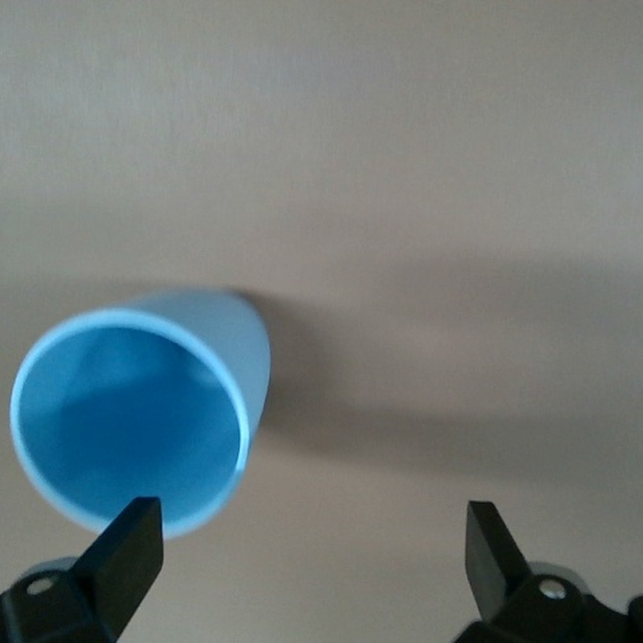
1. What is the distance that the fingertips are from the cup at (135, 409)? In millimeters, please.
~113 millimetres
